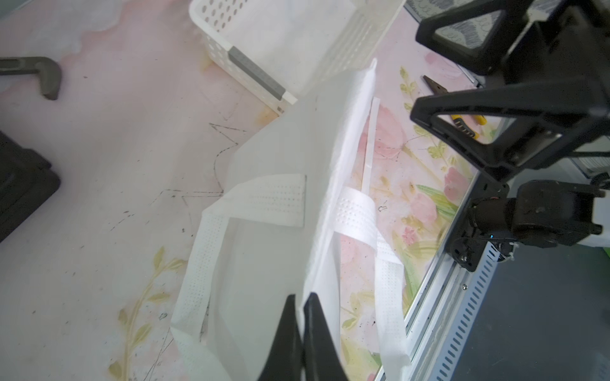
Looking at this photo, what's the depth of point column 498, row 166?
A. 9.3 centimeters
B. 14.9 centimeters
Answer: B
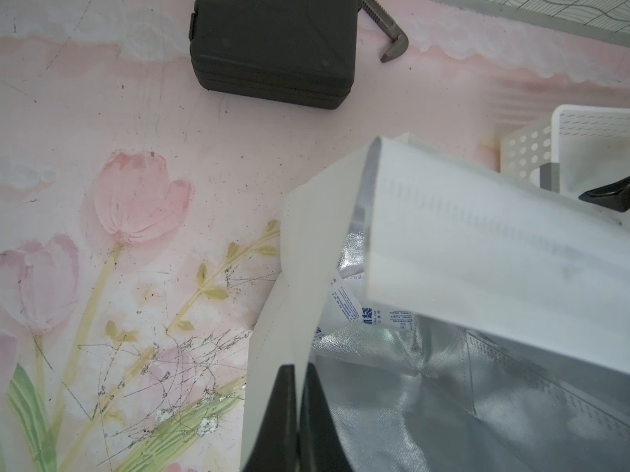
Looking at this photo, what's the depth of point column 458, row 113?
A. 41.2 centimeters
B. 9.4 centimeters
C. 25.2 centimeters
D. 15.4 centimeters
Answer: A
